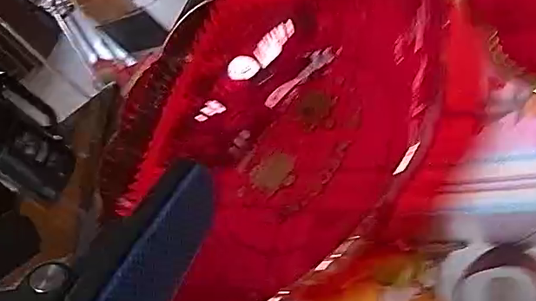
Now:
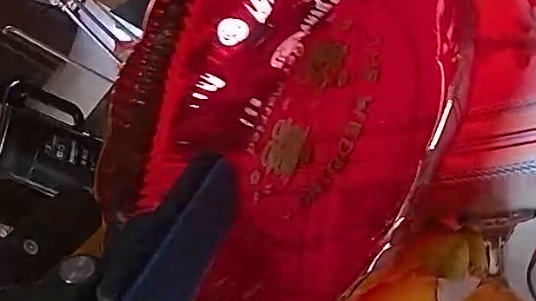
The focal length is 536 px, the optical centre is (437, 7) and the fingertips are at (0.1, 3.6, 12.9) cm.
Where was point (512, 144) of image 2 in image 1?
[457, 190]
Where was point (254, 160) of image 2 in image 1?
[242, 178]
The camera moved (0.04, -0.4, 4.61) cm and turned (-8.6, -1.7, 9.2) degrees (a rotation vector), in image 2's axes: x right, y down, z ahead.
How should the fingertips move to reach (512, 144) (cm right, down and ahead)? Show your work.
Match in image 1: (457, 190)
Lens distortion: too large to triangulate
Estimated depth ~ 15.2 cm
Right of the camera = (x - centre x) * depth / focal length = (512 - 437) * 15.2 / 536 = 2.1 cm
Down from the camera = (y - centre y) * depth / focal length = (144 - 7) * 15.2 / 536 = 3.9 cm
Offset = (right, down, depth) - fingertips = (2.1, 3.9, 15.2) - (0.1, 3.6, 12.9) = (2.0, 0.3, 2.3) cm
Between the fingers? no
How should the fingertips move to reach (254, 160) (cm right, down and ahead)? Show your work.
Match in image 1: (242, 178)
Lens distortion: too large to triangulate
Estimated depth ~ 20.4 cm
Right of the camera ~ -7.5 cm
Down from the camera ~ 6.3 cm
Offset = (right, down, depth) - fingertips = (-7.5, 6.3, 20.4) - (0.1, 3.6, 12.9) = (-7.6, 2.7, 7.5) cm
Between the fingers? no
